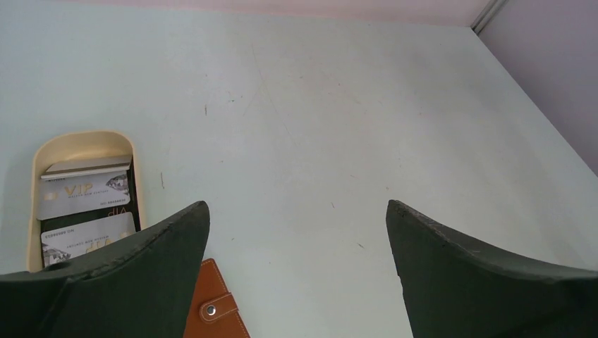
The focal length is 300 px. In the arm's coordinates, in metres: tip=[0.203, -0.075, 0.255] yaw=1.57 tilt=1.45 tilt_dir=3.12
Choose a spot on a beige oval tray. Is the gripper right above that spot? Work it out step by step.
Beige oval tray: pixel (102, 144)
Going straight down, the gripper lands at: (249, 297)
Gap right in the picture ≈ -0.202 m
Gap up in the picture ≈ 0.166 m
Picture right, in the arm's axes = (cos(yaw), sin(yaw)) = (cos(1.57), sin(1.57)) = (0.001, 1.000)
Picture up, in the arm's axes = (-sin(yaw), cos(yaw)) = (-1.000, 0.001)
Move = gap right × picture right + gap up × picture up = -0.202 × (0.001, 1.000) + 0.166 × (-1.000, 0.001) = (-0.166, -0.202) m
New position = tip + move = (0.203, -0.075) + (-0.166, -0.202) = (0.037, -0.277) m
Distance to move = √((-0.166)² + (-0.202)²) = 0.261 m
Lined up (within 0.02 m)? 0.261 ≥ 0.02, so no
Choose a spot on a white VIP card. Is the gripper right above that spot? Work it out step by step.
White VIP card: pixel (71, 241)
Going straight down, the gripper lands at: (249, 297)
Gap right in the picture ≈ -0.196 m
Gap up in the picture ≈ 0.043 m
Picture right, in the arm's axes = (cos(yaw), sin(yaw)) = (cos(1.57), sin(1.57)) = (0.001, 1.000)
Picture up, in the arm's axes = (-sin(yaw), cos(yaw)) = (-1.000, 0.001)
Move = gap right × picture right + gap up × picture up = -0.196 × (0.001, 1.000) + 0.043 × (-1.000, 0.001) = (-0.043, -0.196) m
New position = tip + move = (0.203, -0.075) + (-0.043, -0.196) = (0.160, -0.271) m
Distance to move = √((-0.043)² + (-0.196)²) = 0.201 m
Lined up (within 0.02 m)? 0.201 ≥ 0.02, so no
